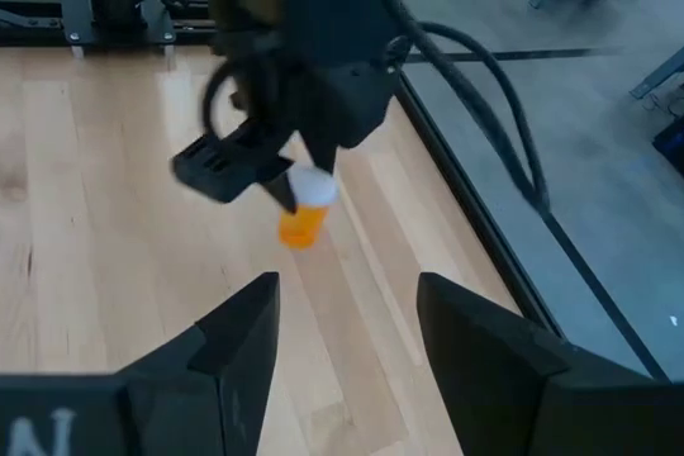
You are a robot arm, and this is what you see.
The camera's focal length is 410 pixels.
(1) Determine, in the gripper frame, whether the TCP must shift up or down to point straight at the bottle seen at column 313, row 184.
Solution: down
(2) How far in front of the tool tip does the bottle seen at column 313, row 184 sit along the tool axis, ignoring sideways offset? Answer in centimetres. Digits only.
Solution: 24.8
